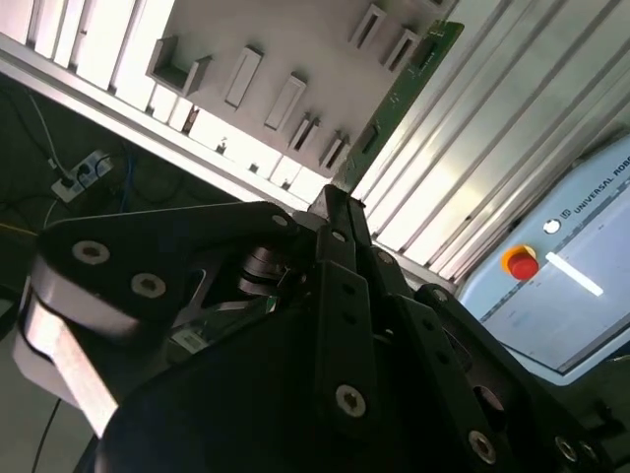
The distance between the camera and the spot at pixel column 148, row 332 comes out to 6.9 cm.
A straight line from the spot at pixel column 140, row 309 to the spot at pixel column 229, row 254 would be 3.6 cm long.
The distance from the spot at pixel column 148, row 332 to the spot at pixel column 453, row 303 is 9.3 cm.
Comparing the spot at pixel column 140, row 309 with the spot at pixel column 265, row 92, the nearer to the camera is the spot at pixel column 140, row 309.
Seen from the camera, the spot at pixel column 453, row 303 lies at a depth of 12.5 cm.
